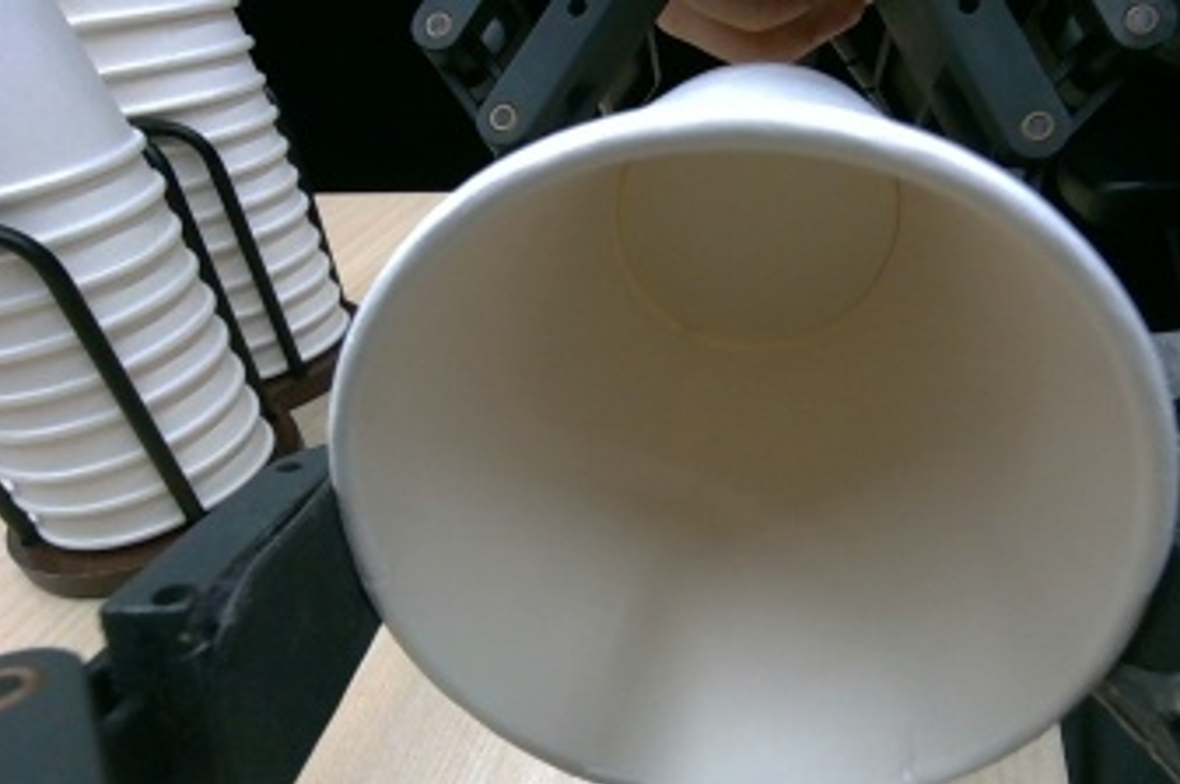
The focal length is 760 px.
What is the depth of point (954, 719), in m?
0.08
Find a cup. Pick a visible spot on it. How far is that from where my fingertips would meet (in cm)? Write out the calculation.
Where the fingertips would meet: pixel (698, 471), depth ~ 11.4 cm
Cup: pixel (747, 474), depth ~ 11.8 cm
Forward = object depth - fingertip depth = 11.8 - 11.4 = 0.4 cm
Right of the fingertips ~ 0.8 cm
Down from the fingertips ~ 0.1 cm
Total distance = sqrt(forward**2 + right**2 + down**2) = sqrt(0.4**2 + 0.8**2 + 0.1**2) = 0.9 cm
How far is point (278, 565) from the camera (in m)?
0.07
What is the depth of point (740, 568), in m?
0.11
